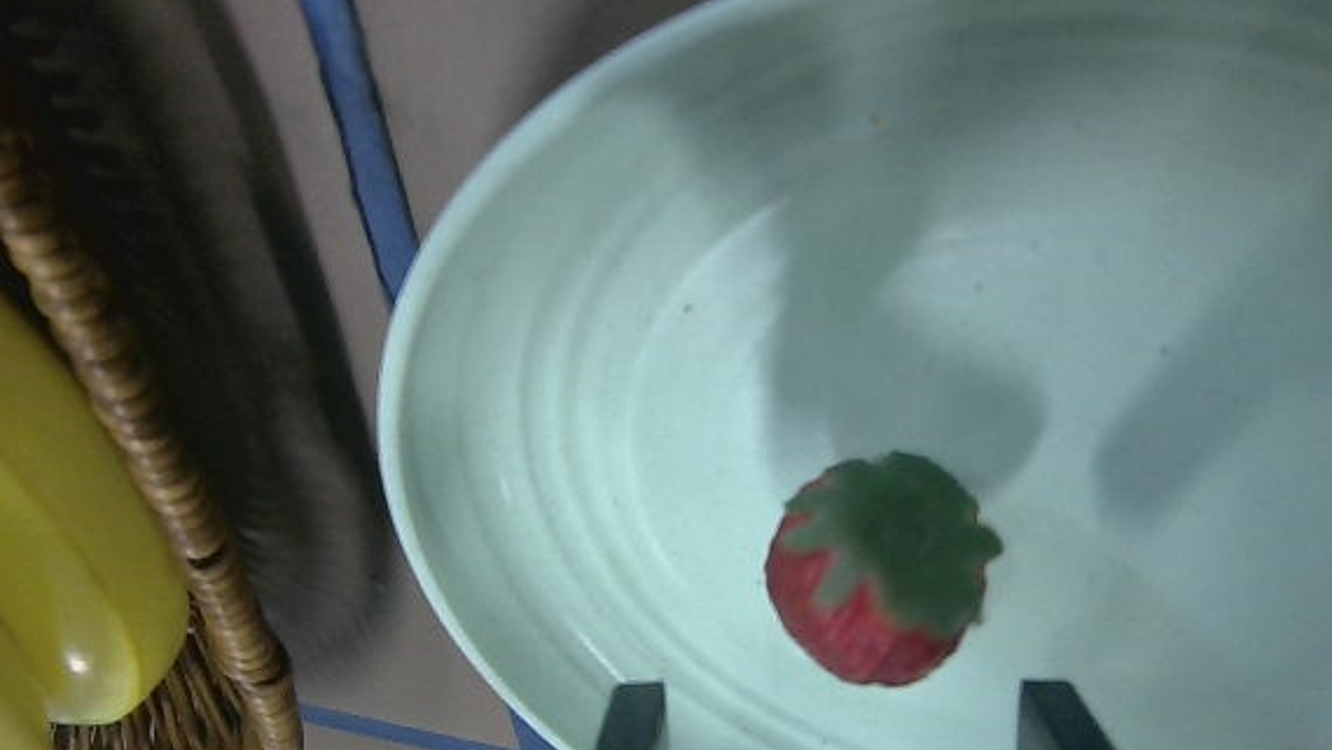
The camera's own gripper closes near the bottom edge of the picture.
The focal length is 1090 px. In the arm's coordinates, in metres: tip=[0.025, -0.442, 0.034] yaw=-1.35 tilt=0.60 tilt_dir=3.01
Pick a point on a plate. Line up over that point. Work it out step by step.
Plate: pixel (1092, 213)
Going straight down, the gripper lands at: (855, 685)
Error right in the image ≈ 0.022 m
Error up in the image ≈ 0.073 m
Image right, in the arm's axes = (cos(yaw), sin(yaw)) = (cos(-1.35), sin(-1.35)) = (0.219, -0.976)
Image up, in the arm's axes = (-sin(yaw), cos(yaw)) = (0.976, 0.219)
Move = error right · image right + error up · image up = 0.022 · (0.219, -0.976) + 0.073 · (0.976, 0.219) = (0.076, -0.005) m
New position = tip + move = (0.025, -0.442) + (0.076, -0.005) = (0.101, -0.447) m
Distance to move = √(0.076² + (-0.005)²) = 0.076 m
Lined up before the move (within 0.02 m)? 0.076 ≥ 0.02, so no
